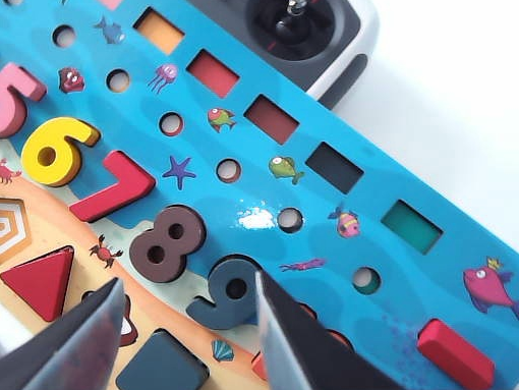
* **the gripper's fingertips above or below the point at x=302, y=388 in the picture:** above
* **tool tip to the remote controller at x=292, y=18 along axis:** 0.162m
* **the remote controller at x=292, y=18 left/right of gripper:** right
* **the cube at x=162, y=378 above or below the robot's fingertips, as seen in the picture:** below
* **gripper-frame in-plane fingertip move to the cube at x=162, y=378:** 0.017m to the left and 0.085m down
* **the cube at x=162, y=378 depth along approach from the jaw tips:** 0.051m
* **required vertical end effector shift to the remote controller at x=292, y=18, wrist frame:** 0.066m up
